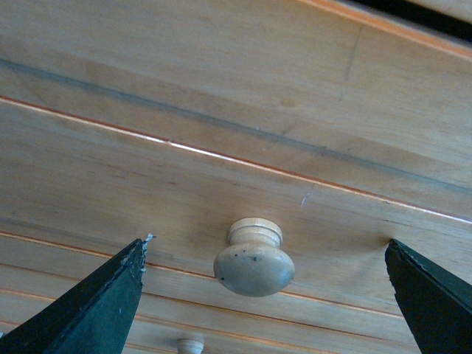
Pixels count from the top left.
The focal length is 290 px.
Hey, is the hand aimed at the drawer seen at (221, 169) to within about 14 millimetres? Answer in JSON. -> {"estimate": false}
